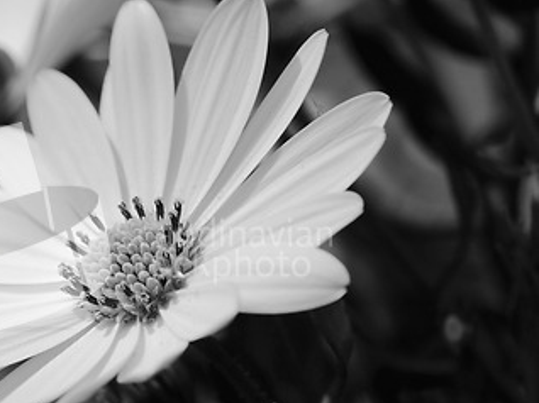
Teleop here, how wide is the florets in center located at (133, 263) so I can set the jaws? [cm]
about 1.4 centimetres
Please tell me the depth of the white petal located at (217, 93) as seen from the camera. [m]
about 0.181 metres
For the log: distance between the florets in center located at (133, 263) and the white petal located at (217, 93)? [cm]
about 2.9 centimetres
